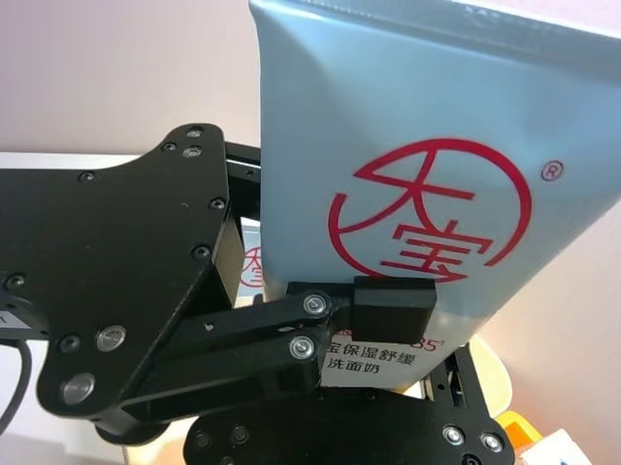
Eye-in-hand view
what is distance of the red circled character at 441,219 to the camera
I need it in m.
approximately 0.076 m
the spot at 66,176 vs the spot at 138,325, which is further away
the spot at 66,176
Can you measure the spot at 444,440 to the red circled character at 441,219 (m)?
approximately 0.071 m
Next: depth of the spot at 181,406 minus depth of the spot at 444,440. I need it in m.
approximately -0.037 m
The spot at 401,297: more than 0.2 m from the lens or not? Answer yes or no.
no
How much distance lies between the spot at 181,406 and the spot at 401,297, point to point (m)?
approximately 0.050 m
